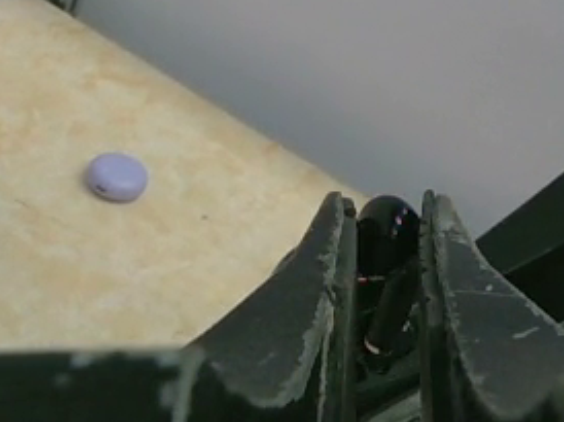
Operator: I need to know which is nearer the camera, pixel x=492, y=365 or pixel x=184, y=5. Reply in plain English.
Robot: That would be pixel x=492, y=365.
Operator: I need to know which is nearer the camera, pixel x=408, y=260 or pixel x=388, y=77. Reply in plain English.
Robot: That would be pixel x=408, y=260.
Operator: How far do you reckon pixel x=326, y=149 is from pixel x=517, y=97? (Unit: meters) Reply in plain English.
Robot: Looks like 0.223 m.
